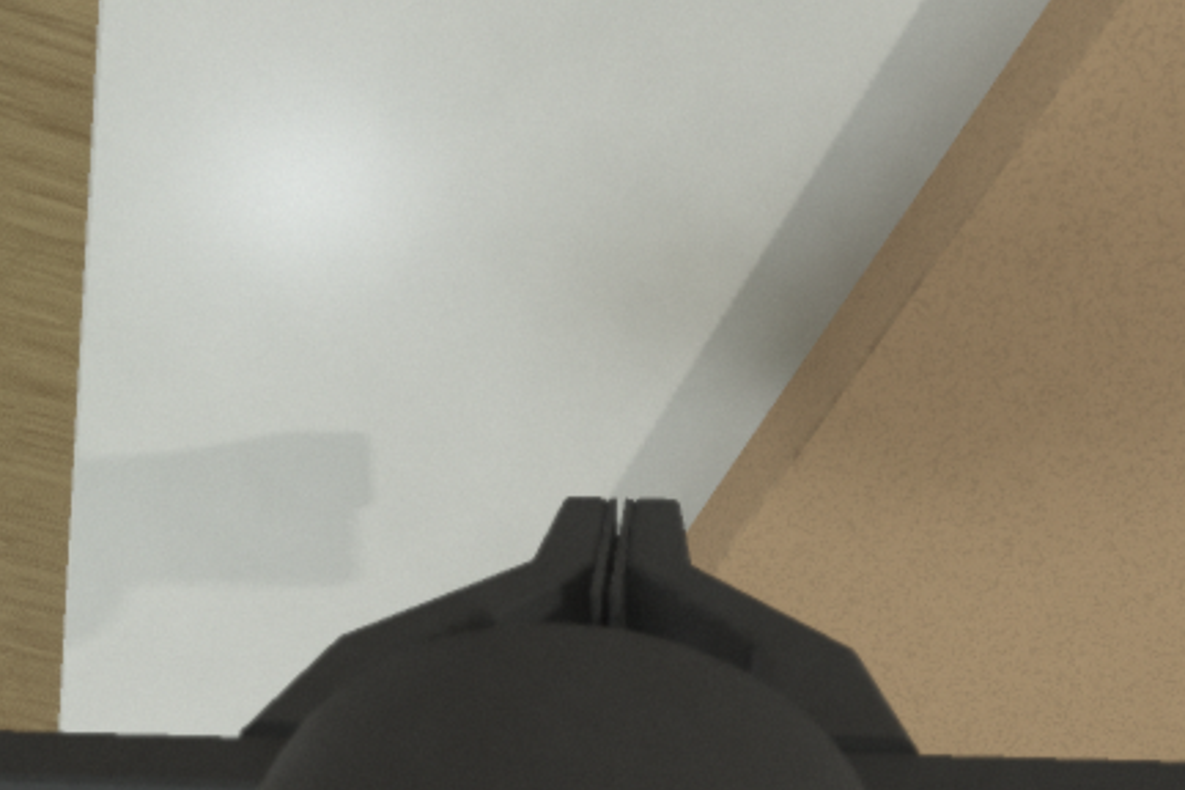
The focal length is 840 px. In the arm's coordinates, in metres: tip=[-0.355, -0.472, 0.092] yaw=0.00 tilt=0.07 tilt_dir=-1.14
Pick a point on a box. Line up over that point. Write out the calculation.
Box: pixel (1131, 385)
Spot straight below the gripper: (635, 387)
Error right in the image ≈ 0.094 m
Error up in the image ≈ 0.013 m
Image right, in the arm's axes = (cos(yaw), sin(yaw)) = (cos(0.00), sin(0.00)) = (1.000, 0.000)
Image up, in the arm's axes = (-sin(yaw), cos(yaw)) = (0.000, 1.000)
Move = error right × image right + error up × image up = 0.094 × (1.000, 0.000) + 0.013 × (0.000, 1.000) = (0.094, 0.013) m
Target = tip + move = (-0.355, -0.472) + (0.094, 0.013) = (-0.261, -0.459) m
Length of the move = √(0.094² + 0.013²) = 0.095 m
Already lined up (within 0.02 m)? 0.095 ≥ 0.02, so no
